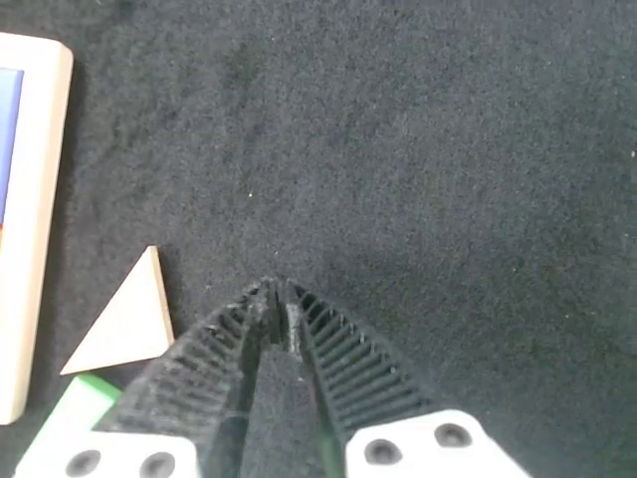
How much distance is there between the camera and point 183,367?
96 mm

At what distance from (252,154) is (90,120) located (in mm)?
59

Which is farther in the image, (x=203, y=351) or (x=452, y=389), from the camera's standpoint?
(x=452, y=389)

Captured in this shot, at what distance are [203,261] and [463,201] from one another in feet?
0.322

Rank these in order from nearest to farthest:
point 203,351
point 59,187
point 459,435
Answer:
point 459,435 → point 203,351 → point 59,187

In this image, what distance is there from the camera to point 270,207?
165mm

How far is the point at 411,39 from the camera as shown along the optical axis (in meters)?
0.167

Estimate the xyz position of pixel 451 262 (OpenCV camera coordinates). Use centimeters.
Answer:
(5.1, 1.1, 16.8)

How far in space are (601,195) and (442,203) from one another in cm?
6.0

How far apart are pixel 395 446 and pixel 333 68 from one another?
5.16 inches

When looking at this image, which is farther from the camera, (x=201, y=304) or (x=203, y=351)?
(x=201, y=304)

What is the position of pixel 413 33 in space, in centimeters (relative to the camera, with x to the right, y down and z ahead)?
(3.7, -7.3, 16.7)

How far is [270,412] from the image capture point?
16.5cm

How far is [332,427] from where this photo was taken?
86 mm

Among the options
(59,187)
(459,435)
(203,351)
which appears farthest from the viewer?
(59,187)

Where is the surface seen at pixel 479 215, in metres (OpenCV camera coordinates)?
(0.062, -0.006, 0.168)

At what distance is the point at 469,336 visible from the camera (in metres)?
0.168

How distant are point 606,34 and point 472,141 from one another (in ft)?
0.217

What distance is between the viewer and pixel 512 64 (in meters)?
0.169

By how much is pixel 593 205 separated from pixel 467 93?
6.3 centimetres

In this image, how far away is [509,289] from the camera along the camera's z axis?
0.169 meters

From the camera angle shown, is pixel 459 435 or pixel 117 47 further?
pixel 117 47

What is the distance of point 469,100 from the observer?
6.61 inches
